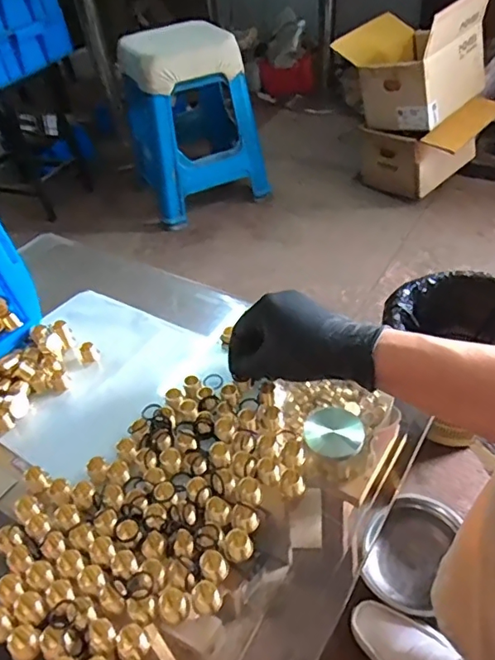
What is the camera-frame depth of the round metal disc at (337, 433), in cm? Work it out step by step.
Edges: (303, 433), (365, 433)
Physical size parallel to the image plane ≈ 5.6 cm
Size in pixels = 365 - 303 = 62 px
Focal length ≈ 520 px
Distance = focal length · physical size / size in pixels = 520 · 5.6 / 62 = 47.0 cm
